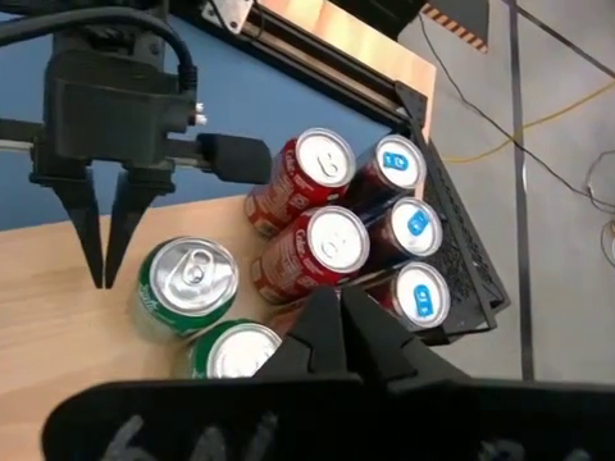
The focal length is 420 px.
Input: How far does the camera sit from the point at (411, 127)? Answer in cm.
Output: Maybe 62.8 centimeters.
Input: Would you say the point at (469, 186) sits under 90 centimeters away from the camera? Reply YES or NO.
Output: NO
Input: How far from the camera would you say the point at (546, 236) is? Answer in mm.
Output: Close to 2269 millimeters.
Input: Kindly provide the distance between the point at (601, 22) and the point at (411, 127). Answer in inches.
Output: Best guess: 158.8 inches.
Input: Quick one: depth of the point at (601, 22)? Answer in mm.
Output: I'd say 3504 millimeters.
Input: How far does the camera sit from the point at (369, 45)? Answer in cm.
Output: 67.2 centimeters.
